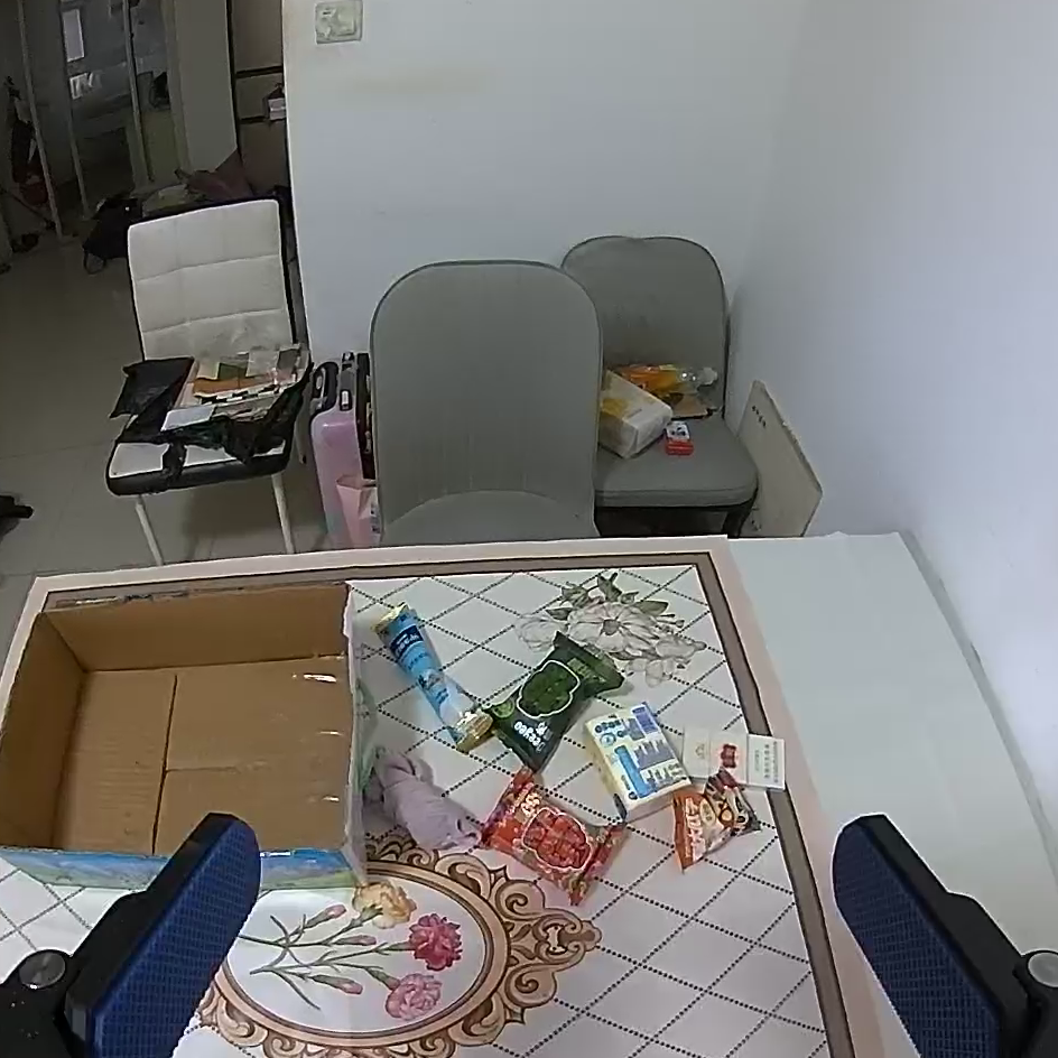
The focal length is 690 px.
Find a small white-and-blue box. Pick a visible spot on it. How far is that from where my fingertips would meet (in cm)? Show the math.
Where the fingertips would meet: at (549, 812), depth ≈ 12.9 cm
Small white-and-blue box: at (641, 758), depth ≈ 60.5 cm
Forward = object depth - fingertip depth = 60.5 - 12.9 = 47.6 cm
Right of the fingertips ≈ 8.6 cm
Down from the fingertips ≈ 8.5 cm
Straight-line distance = sqrt(forward^2 + right^2 + down^2) = sqrt(47.6^2 + 8.6^2 + 8.5^2) = 49.1 cm
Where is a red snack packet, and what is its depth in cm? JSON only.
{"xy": [550, 836], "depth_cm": 57.5}
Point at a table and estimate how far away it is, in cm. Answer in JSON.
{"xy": [662, 1003], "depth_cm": 51.1}
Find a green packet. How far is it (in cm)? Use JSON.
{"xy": [556, 697], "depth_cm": 65.0}
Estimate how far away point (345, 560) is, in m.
0.777
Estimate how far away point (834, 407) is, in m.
1.094
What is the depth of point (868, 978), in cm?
52.0
